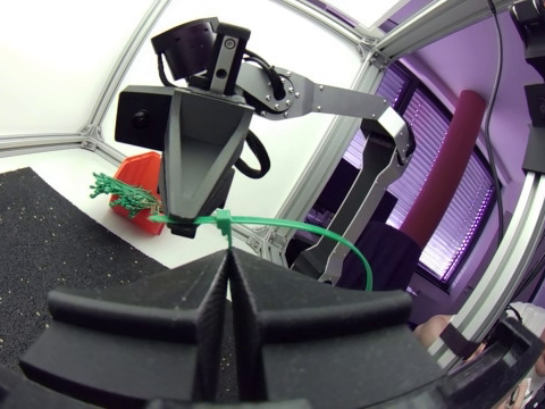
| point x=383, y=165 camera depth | 39.3cm |
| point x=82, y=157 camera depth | 60.4cm |
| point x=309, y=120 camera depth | 77.7cm |
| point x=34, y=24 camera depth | 25.1cm |
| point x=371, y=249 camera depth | 99.3cm |
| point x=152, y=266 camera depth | 41.1cm |
